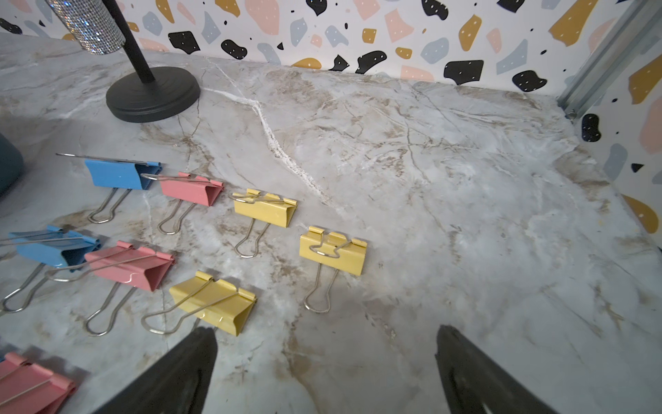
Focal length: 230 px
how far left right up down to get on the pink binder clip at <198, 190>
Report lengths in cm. Left: 11.6cm, then up: 0.6cm
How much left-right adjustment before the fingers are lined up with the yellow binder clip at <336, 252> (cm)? Right: 0.7cm
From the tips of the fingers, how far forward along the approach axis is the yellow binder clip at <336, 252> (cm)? 7.9cm
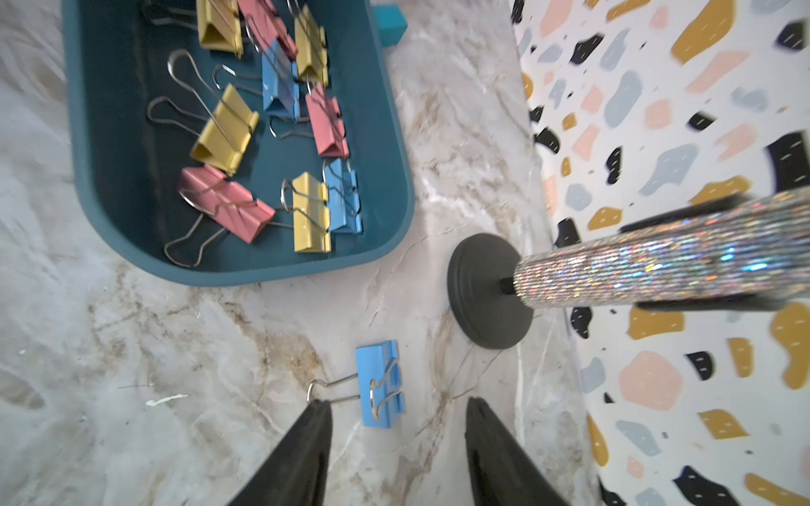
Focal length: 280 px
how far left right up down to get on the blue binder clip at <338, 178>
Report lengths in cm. Left: 4.6cm, then up: 3.9cm
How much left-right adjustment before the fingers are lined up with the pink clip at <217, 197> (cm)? Left: 11.2cm
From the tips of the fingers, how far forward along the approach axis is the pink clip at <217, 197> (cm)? 10.6cm
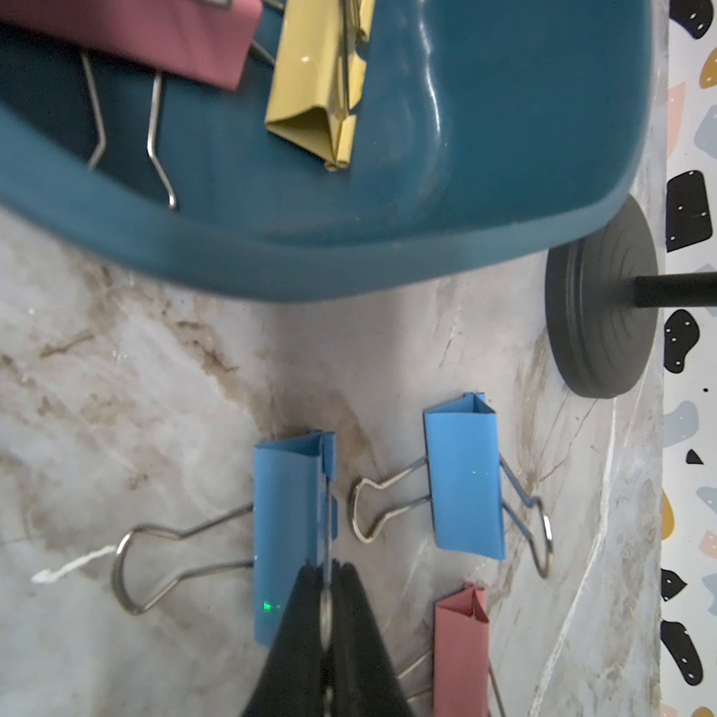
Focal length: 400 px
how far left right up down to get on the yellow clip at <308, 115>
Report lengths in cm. Left: 0.7cm, then up: 9.3cm
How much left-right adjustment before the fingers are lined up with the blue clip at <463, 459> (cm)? Right: 4.8cm
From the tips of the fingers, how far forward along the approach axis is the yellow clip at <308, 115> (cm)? 6.3cm
